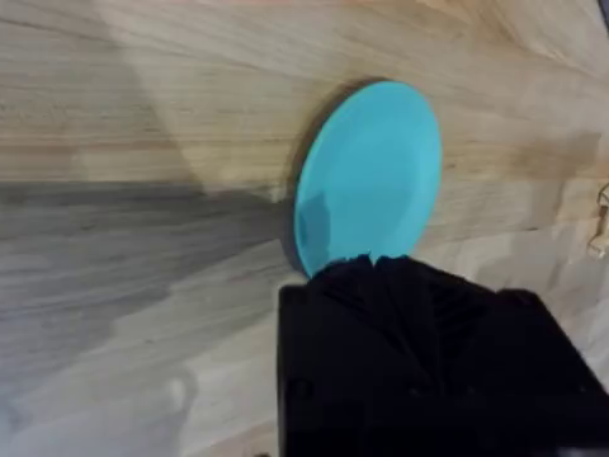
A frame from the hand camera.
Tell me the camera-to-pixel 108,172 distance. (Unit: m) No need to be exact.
0.16 m
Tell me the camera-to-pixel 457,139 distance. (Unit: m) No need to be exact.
0.30 m
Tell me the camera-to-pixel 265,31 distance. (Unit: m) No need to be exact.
0.18 m
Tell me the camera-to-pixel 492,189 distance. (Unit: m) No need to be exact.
0.36 m
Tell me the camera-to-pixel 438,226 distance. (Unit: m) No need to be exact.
0.32 m
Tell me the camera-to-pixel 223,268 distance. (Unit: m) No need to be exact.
0.20 m
